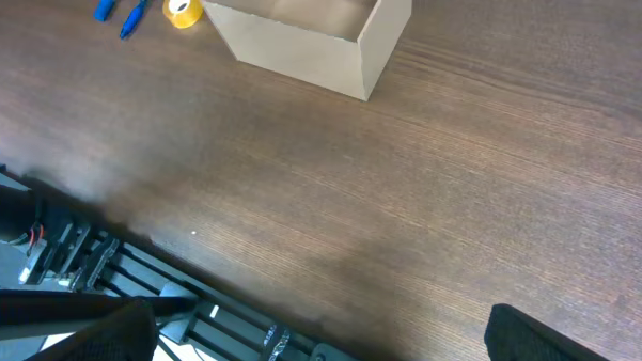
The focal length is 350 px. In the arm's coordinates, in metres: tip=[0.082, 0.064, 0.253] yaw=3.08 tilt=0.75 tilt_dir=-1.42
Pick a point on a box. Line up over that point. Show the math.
Box: at (322, 42)
Spot straight below the gripper: (375, 303)
Offset right in the picture ≈ -0.037 m
Offset up in the picture ≈ 0.244 m
Picture right, in the arm's axes = (cos(yaw), sin(yaw)) = (cos(3.08), sin(3.08)) = (-0.998, 0.062)
Picture up, in the arm's axes = (-sin(yaw), cos(yaw)) = (-0.062, -0.998)
Move = offset right × picture right + offset up × picture up = -0.037 × (-0.998, 0.062) + 0.244 × (-0.062, -0.998) = (0.022, -0.246) m
Goal = tip + move = (0.082, 0.064) + (0.022, -0.246) = (0.104, -0.182) m
Length of the move = √(0.022² + (-0.246)²) = 0.247 m
Already lined up (within 0.02 m)? 0.247 ≥ 0.02, so no
